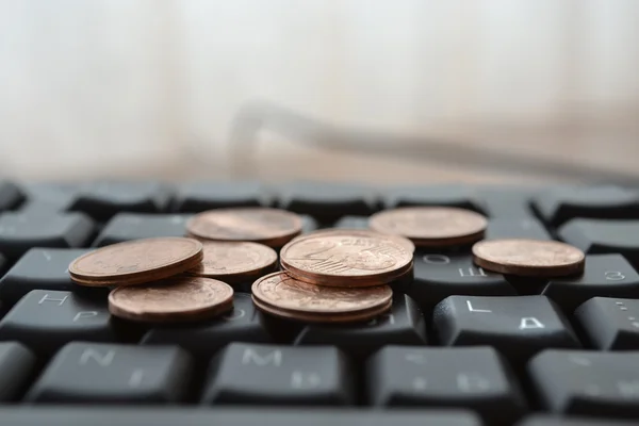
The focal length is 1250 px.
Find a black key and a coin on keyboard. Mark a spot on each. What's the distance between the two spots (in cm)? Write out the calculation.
Black key: at (113, 374), depth ≈ 14.4 cm
Coin on keyboard: at (318, 300), depth ≈ 16.4 cm
Difference across the image ≈ 2.5 cm
Depth difference = 16.4 - 14.4 = 2.0 cm
Distance = sqrt(difference across the image^2 + depth difference^2) = sqrt(2.5^2 + 2.0^2) = 3.2 cm
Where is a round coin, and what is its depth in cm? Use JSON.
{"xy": [136, 261], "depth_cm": 17.7}
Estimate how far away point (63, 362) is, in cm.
14.7
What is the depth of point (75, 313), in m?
0.162
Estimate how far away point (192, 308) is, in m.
0.158
